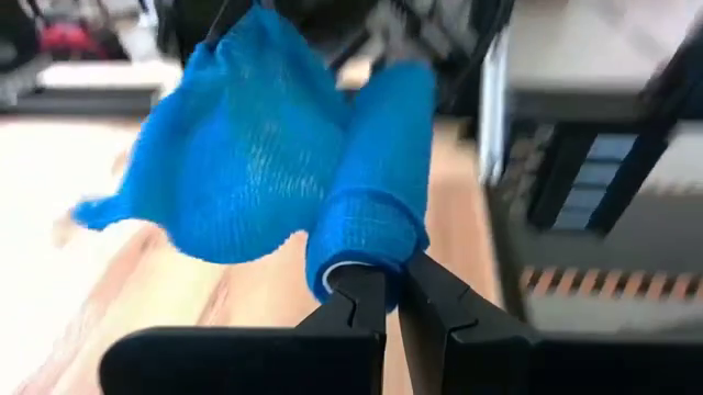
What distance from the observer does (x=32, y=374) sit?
25.4cm

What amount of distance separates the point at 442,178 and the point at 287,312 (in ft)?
0.648

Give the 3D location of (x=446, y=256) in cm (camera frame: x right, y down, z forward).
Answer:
(7.7, 4.7, 29.6)

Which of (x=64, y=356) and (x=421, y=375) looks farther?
(x=64, y=356)

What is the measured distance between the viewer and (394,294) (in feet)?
0.292

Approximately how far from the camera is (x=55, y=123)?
49.4 cm

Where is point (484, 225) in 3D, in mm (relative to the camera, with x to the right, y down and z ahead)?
(116, 22, 314)

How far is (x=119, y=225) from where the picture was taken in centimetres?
34.8

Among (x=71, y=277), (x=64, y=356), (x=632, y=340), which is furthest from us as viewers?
(x=71, y=277)

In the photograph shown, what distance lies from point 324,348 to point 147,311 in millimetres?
306

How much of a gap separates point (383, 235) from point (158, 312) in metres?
0.260

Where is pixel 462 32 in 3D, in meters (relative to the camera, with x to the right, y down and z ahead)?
(0.060, -0.092, 0.193)

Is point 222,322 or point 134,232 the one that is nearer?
point 222,322

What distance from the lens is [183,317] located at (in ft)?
0.905

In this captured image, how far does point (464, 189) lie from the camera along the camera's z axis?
1.136 feet

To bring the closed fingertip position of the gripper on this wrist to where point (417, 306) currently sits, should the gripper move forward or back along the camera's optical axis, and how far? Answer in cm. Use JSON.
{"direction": "back", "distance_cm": 3.5}

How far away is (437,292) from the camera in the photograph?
7.2cm

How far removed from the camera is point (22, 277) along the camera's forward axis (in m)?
0.315

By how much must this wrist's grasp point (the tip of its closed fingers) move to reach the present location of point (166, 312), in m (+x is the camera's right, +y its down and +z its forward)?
(-0.159, 0.070, 0.171)

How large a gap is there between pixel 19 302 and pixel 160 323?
0.442ft

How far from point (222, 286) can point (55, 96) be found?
0.480 meters

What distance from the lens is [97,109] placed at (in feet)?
1.665

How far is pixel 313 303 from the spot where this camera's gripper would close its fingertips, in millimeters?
182

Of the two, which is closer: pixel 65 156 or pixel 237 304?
pixel 237 304

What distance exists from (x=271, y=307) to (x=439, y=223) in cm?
16.0

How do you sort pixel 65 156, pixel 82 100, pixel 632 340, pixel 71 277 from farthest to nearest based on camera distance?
pixel 82 100
pixel 65 156
pixel 71 277
pixel 632 340

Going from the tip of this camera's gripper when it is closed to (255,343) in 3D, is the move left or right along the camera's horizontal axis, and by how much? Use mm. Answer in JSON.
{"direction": "left", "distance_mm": 20}
